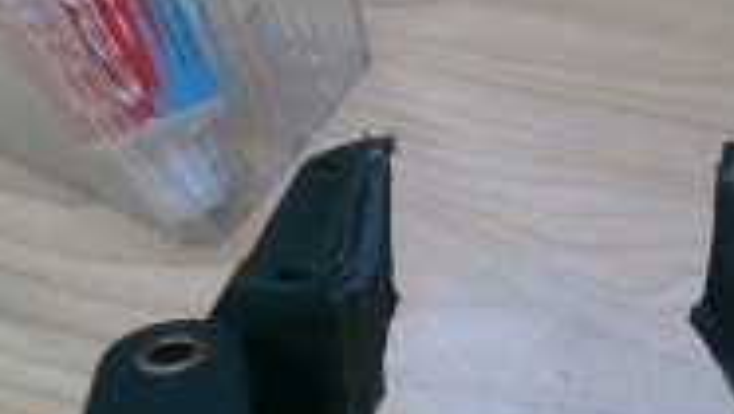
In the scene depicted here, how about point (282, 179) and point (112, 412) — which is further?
point (282, 179)

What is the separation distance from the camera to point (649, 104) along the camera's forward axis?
227mm

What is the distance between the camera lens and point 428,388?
193mm

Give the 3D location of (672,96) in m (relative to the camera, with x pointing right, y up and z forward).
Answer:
(0.085, 0.030, 0.227)

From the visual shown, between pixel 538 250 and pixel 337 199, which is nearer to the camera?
pixel 337 199

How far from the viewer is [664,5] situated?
0.25 m

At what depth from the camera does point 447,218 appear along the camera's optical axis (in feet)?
0.72

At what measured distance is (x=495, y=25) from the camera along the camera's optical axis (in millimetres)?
258

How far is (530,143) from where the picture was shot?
228 millimetres

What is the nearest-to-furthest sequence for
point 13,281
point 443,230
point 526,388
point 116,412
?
point 116,412
point 526,388
point 443,230
point 13,281

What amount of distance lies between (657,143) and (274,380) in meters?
0.17

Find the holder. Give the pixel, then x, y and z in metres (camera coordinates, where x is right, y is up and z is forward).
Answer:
(140, 5), at (-0.044, 0.040, 0.175)

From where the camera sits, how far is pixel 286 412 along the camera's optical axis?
7.8 cm

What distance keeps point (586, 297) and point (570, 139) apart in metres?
0.05

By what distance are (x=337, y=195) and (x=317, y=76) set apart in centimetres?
14.9

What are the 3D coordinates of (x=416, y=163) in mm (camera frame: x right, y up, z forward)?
(14, 12, 232)

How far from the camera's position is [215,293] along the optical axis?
0.727 ft
